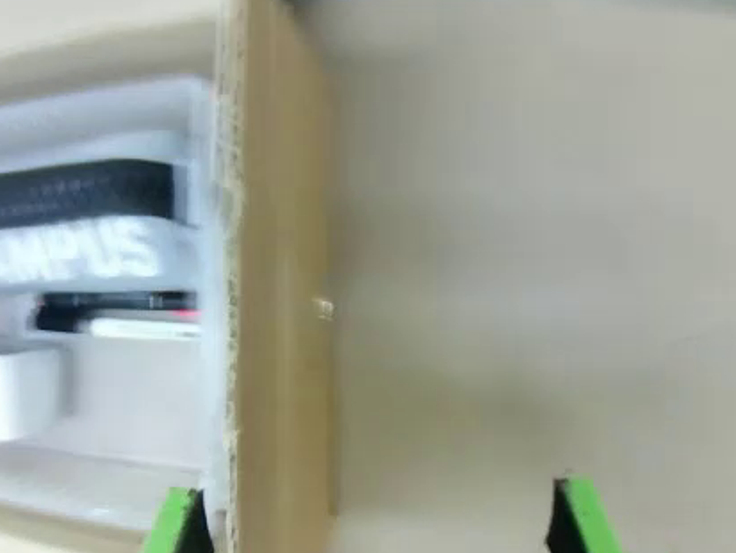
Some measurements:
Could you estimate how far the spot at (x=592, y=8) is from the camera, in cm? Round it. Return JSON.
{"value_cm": 33}
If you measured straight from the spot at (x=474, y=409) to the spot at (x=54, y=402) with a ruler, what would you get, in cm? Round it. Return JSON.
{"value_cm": 25}
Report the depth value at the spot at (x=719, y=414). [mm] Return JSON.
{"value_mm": 309}
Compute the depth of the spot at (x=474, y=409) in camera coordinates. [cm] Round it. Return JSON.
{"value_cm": 33}
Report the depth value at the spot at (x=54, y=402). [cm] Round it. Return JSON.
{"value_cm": 35}
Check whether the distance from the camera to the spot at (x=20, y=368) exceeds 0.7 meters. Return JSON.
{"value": false}
